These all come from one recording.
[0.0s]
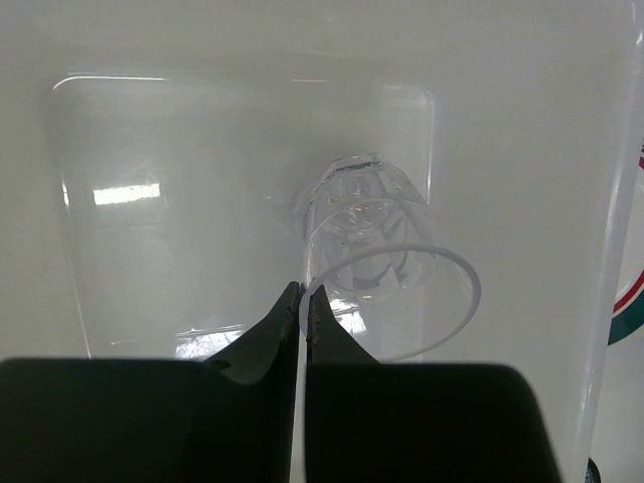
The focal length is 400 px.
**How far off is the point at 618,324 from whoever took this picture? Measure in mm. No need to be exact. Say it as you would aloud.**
Three hundred eighty millimetres.

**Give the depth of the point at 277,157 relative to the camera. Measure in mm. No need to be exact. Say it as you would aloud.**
Two hundred fifty millimetres.

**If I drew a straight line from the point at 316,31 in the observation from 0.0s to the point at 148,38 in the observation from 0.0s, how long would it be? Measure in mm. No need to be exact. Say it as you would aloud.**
Ninety-six millimetres.

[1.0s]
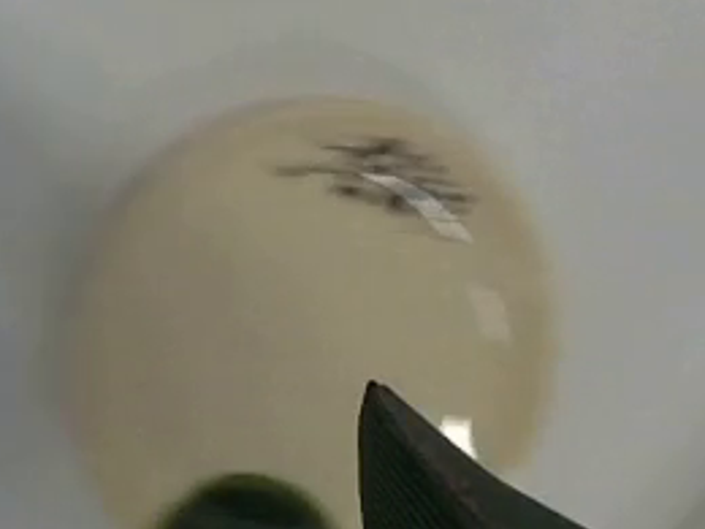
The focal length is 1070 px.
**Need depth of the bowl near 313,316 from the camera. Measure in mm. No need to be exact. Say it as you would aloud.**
Three hundred twenty-one millimetres.

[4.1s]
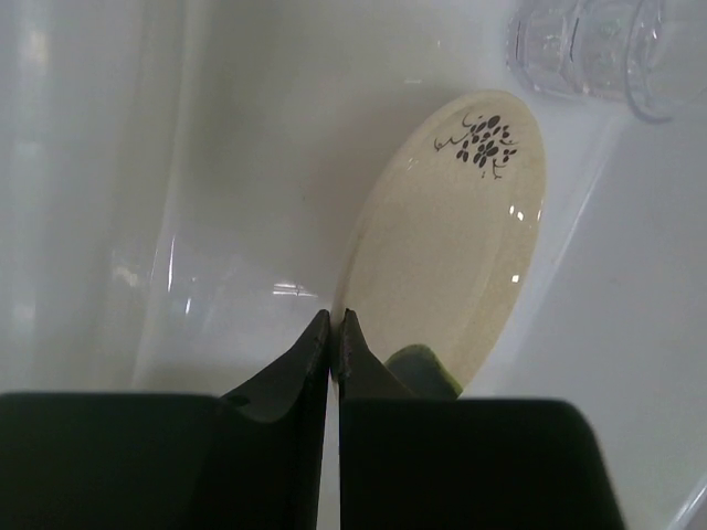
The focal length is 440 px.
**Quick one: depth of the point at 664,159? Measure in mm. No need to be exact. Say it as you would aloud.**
Two hundred forty-five millimetres.

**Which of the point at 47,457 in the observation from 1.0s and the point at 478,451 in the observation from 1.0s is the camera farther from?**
The point at 478,451 in the observation from 1.0s.

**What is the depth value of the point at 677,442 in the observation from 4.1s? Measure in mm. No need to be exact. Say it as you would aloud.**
Two hundred thirty-two millimetres.

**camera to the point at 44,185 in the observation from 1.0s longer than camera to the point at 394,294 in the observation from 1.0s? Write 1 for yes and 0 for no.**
0

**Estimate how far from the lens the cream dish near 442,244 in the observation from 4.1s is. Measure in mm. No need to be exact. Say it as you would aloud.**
Two hundred one millimetres.

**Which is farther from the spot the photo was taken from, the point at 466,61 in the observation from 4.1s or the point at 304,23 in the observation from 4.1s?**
The point at 466,61 in the observation from 4.1s.

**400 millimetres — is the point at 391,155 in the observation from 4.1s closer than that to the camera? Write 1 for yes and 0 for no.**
1

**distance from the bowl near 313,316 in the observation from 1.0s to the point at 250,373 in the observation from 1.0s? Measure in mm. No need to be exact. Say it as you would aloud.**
Twenty-five millimetres.

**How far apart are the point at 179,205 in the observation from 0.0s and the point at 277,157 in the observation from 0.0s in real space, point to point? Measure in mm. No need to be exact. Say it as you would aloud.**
Sixty-seven millimetres.

